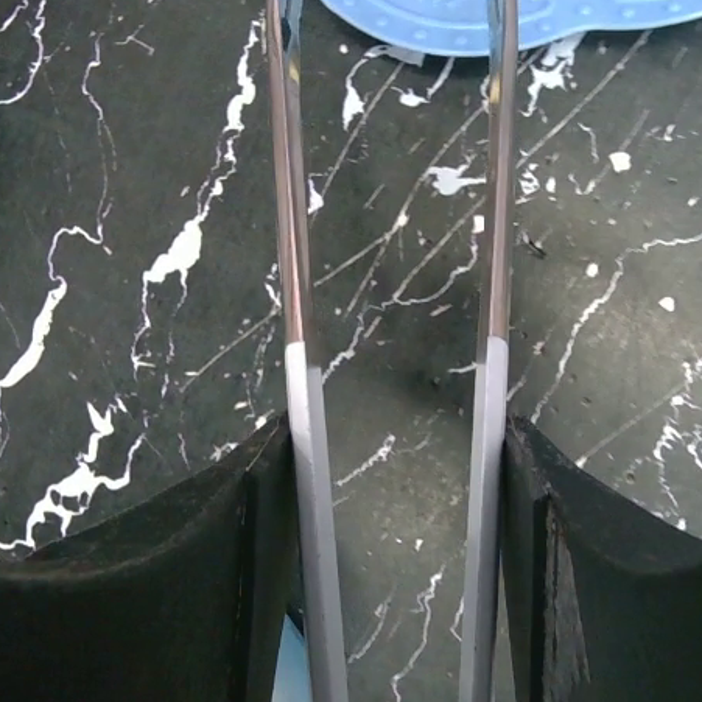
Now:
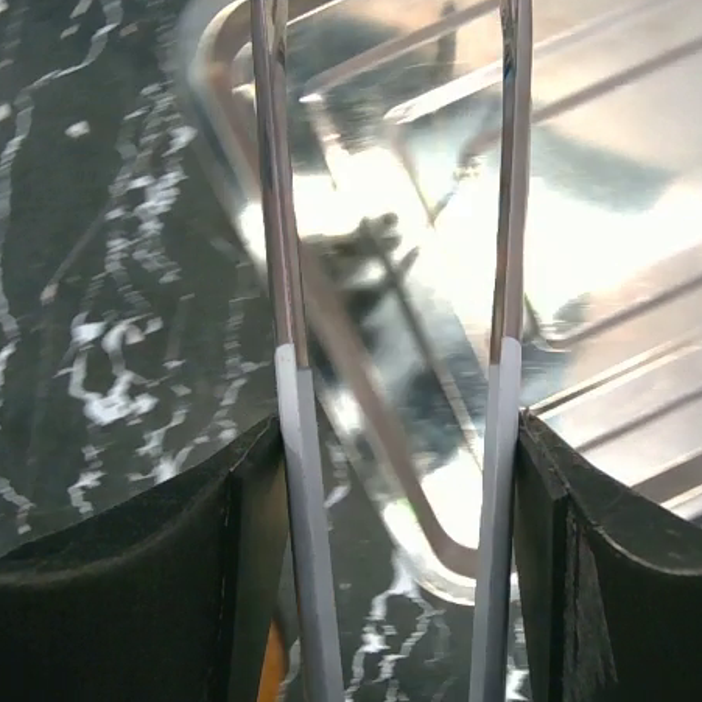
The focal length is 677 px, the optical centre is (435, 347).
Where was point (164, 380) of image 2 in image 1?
hidden
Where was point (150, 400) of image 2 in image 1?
hidden
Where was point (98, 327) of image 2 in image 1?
hidden
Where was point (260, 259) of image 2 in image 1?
out of view
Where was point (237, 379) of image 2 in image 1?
out of view
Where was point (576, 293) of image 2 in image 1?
out of view
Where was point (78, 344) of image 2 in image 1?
hidden
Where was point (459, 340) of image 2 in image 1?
out of view
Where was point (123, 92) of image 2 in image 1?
out of view
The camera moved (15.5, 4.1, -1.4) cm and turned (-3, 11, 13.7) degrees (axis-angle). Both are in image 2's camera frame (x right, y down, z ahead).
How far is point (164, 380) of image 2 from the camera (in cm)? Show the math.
Match in image 1: hidden, so can't triangulate
Depth ≈ 26.0 cm
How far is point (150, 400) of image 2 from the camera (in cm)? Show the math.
Match in image 1: hidden, so can't triangulate
Depth ≈ 26.0 cm
